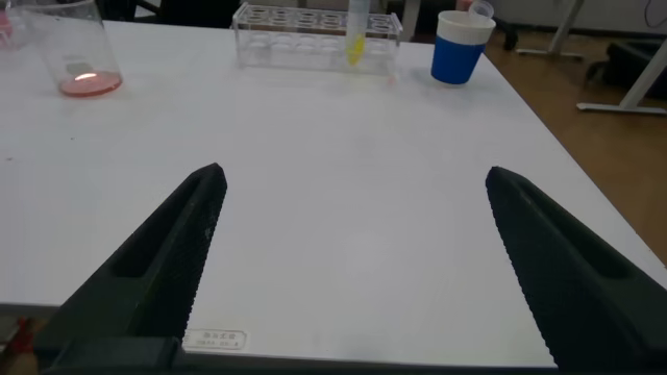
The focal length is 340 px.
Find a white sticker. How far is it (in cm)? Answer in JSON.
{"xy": [223, 340], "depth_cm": 21.9}
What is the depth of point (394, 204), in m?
0.322
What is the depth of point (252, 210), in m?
0.304
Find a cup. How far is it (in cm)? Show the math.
Position in the image: (464, 30)
Edges: (435, 44), (483, 51)
Size in the image = √((483 - 435)² + (51 - 44)²) = 49 px
Physical size ≈ 6.7 cm
Distance = focal length · physical size / size in the image = 340 · 6.7 / 49 = 46.5 cm
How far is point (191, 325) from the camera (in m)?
0.224
